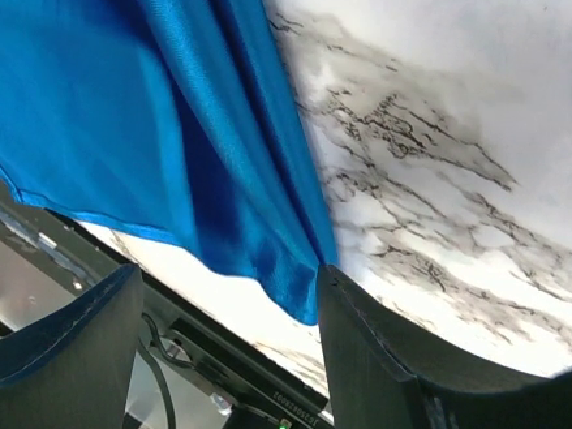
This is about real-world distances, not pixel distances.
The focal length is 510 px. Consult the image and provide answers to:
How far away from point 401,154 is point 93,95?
0.392ft

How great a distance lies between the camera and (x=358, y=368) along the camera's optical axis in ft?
0.310

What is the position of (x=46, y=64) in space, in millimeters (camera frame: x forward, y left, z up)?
(192, 94, 59)

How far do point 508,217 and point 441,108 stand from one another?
1.46 inches

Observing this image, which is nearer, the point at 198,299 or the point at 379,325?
the point at 379,325

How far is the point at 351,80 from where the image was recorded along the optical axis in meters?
0.135

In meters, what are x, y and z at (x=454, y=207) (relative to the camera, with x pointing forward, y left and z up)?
(0.149, -0.048, 0.002)

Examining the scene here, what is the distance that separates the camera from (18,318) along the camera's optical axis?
2.224 feet

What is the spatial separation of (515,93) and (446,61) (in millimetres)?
16

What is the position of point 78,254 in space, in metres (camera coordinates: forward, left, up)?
(0.359, 0.149, -0.029)

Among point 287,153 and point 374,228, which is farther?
point 374,228

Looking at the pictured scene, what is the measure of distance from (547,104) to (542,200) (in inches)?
1.11

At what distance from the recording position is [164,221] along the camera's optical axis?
0.230 meters

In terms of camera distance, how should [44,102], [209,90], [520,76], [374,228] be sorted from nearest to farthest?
[520,76]
[209,90]
[374,228]
[44,102]

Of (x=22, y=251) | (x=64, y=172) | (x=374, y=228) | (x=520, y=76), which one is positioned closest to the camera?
(x=520, y=76)

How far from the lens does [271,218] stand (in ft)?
0.562

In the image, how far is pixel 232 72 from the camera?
0.444ft

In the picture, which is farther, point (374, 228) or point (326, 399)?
point (326, 399)

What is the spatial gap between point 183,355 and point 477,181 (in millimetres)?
291

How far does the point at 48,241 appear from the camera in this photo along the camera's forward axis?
37.2 cm

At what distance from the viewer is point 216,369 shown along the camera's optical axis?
14.17 inches

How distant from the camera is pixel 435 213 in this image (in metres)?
0.154

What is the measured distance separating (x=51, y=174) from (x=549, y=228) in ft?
0.772
